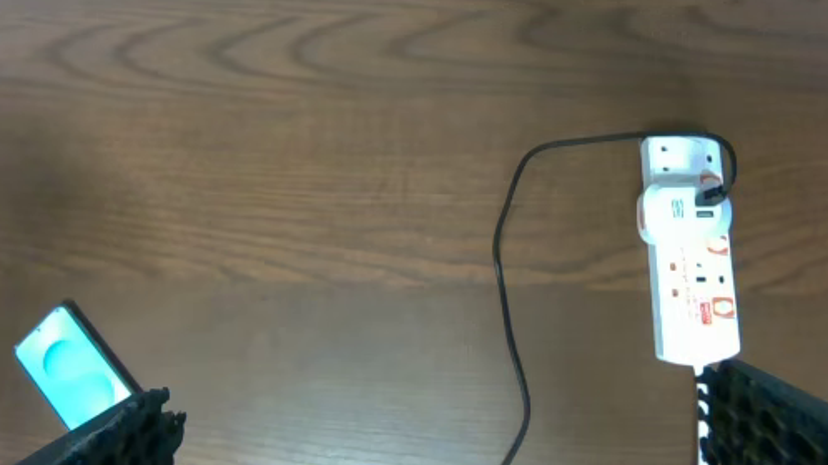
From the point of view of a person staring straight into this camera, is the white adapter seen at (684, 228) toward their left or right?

left

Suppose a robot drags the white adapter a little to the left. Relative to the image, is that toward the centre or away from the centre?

toward the centre

